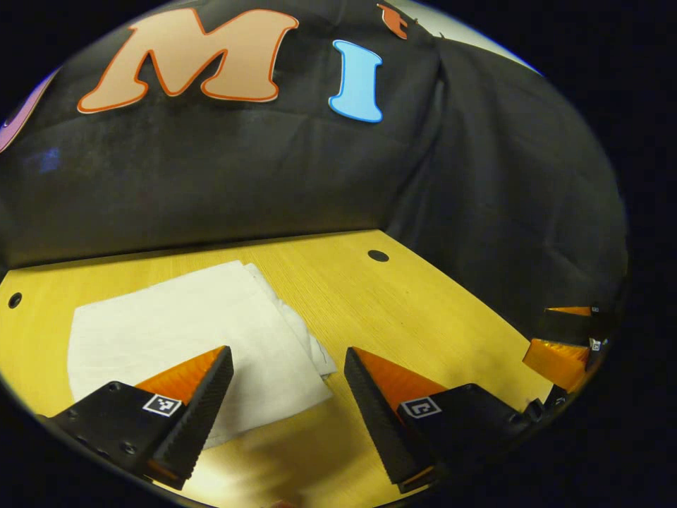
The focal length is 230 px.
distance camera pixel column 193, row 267 Looks like 34.5 cm.
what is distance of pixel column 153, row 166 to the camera The depth is 23.6 cm.
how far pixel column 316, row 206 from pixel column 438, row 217 It's about 40.4 cm.
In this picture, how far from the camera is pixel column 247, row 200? The depth is 37.8 cm.
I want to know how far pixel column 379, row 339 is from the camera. I'd say 30.5 cm.
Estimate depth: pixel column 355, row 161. It's roughly 46.2 cm from the lens.
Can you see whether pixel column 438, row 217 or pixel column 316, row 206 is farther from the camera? pixel column 438, row 217
